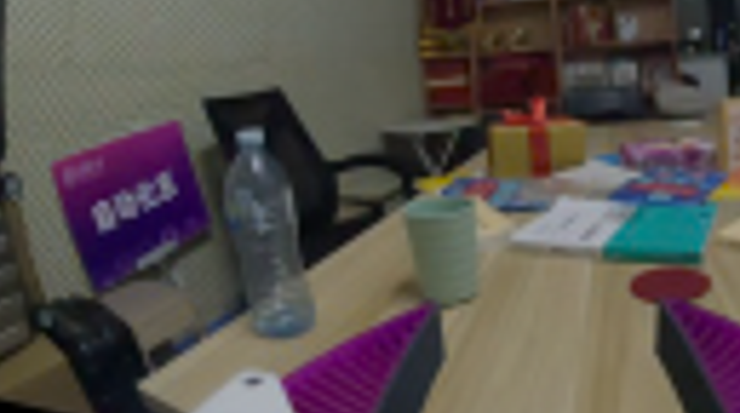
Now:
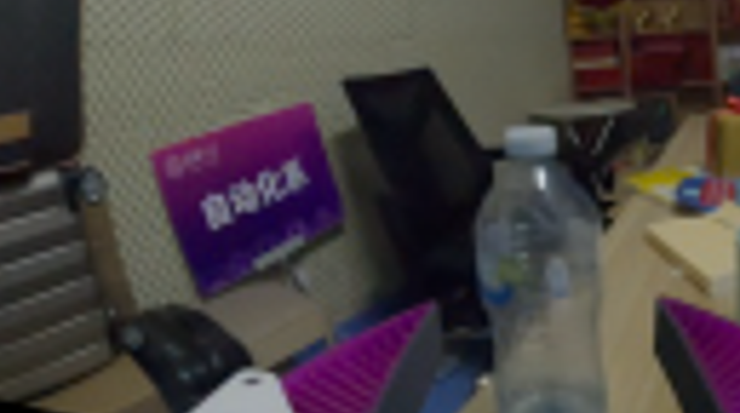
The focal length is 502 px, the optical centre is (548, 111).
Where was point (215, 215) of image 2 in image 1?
[103, 220]
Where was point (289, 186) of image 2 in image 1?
[162, 195]
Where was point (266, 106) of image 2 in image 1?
[141, 123]
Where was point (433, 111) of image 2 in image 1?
[283, 129]
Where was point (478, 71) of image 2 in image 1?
[331, 90]
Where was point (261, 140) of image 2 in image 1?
[138, 154]
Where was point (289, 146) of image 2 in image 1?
[162, 159]
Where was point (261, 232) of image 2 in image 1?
[141, 235]
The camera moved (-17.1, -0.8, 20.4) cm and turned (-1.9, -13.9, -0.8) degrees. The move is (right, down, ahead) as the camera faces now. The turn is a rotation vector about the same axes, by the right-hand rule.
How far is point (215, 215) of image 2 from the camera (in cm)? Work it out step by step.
Same point in image 1: (103, 220)
Lens distortion: too large to triangulate
Estimated depth ≈ 111.5 cm
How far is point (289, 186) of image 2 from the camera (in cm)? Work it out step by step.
Same point in image 1: (162, 195)
Lens distortion: too large to triangulate
Estimated depth ≈ 138.3 cm
